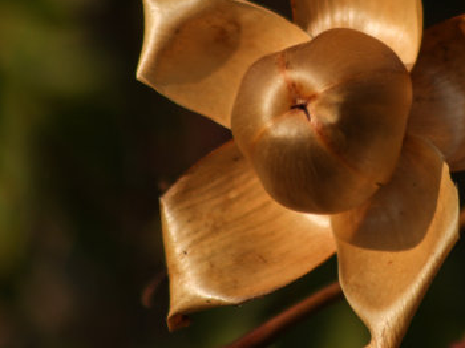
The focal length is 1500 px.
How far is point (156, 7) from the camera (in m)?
0.12
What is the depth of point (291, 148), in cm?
11.6
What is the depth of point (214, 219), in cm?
12.2
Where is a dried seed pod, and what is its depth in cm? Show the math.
Pixel: (324, 120)
Edges: (271, 195), (380, 41)
Size in the image = √((380 - 271)² + (195 - 41)²) = 189 px
True size ≈ 1.5 cm
Distance = focal length · true size / size in the image = 1500 · 1.5 / 189 = 11.9 cm
